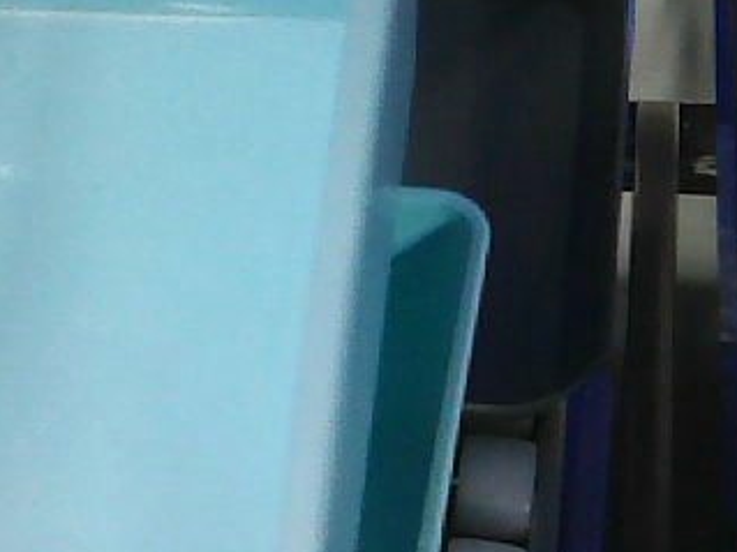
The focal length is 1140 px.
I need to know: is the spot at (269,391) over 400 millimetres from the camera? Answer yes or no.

no

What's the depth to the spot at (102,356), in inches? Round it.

8 inches

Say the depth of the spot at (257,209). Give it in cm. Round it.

22 centimetres

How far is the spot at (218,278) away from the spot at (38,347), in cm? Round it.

4 centimetres

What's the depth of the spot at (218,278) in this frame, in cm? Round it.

22 centimetres

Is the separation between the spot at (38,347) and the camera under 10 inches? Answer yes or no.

yes

